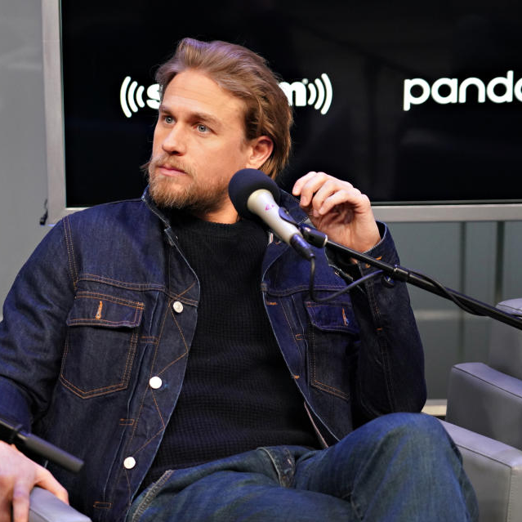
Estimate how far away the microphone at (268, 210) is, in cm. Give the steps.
Opposite edges: (256, 169), (307, 260)
True size parallel to the image plane: about 13.8 cm
Size in the image = sqrt((307 - 256)^2 + (260 - 169)^2) = 104 px
Focal length: about 2780 px
Distance = focal length * true size / size in the image = 2780 * 13.8 / 104 = 368.9 cm
